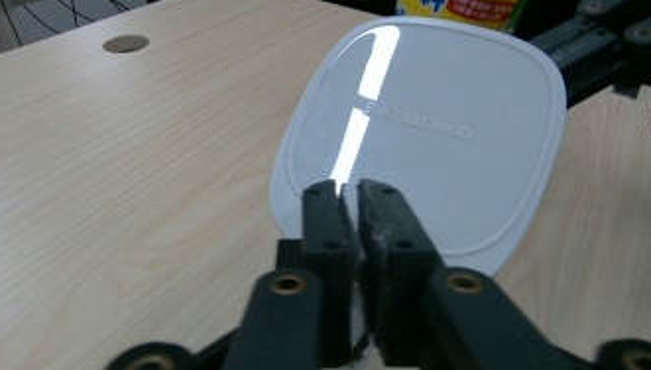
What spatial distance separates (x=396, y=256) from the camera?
76mm

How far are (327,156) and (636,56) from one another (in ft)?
0.380

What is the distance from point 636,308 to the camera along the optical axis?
23.9cm

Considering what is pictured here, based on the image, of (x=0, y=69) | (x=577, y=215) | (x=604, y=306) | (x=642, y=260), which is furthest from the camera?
(x=0, y=69)

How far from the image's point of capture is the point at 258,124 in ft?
1.182

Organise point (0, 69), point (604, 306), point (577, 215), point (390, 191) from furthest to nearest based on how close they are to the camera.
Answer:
point (0, 69) → point (577, 215) → point (604, 306) → point (390, 191)

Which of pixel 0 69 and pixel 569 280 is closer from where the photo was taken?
pixel 569 280

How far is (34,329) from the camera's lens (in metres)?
0.212

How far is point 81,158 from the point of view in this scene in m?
0.318

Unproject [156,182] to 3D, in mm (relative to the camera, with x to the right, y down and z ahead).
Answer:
(-121, -2, 301)

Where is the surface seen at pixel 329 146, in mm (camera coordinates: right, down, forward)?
(1, -12, 136)

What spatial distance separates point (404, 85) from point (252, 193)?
0.179 m

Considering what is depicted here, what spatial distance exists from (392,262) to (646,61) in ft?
0.455

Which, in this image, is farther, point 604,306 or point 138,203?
point 138,203

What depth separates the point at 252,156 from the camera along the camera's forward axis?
32.7cm

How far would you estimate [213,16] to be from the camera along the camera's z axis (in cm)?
54.5

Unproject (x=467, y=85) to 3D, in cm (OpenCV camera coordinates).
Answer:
(4.4, -3.1, 13.3)

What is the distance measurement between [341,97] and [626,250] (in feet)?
0.765

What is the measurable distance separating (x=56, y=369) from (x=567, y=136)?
1.291 feet

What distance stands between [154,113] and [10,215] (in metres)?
0.139

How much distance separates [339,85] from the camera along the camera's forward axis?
14.7cm

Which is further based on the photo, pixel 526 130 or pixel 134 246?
pixel 134 246

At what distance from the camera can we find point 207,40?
0.488m
